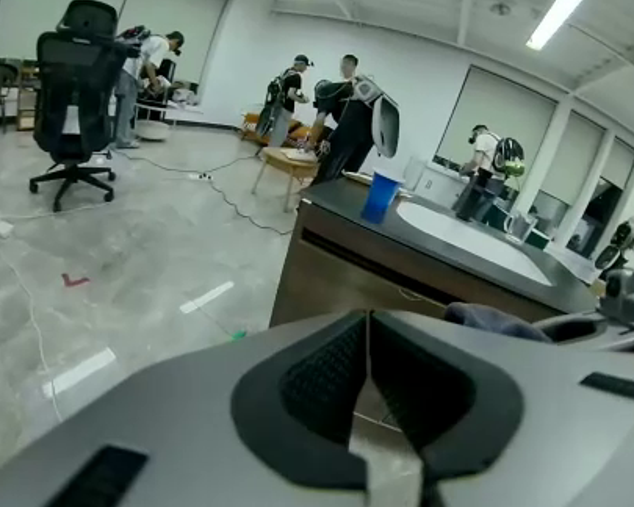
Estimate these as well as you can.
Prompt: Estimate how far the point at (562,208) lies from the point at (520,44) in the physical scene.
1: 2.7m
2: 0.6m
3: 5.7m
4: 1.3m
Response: 1

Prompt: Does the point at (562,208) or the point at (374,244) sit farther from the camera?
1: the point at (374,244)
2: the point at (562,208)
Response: 2

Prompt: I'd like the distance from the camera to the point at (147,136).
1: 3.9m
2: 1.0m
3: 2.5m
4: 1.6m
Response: 3

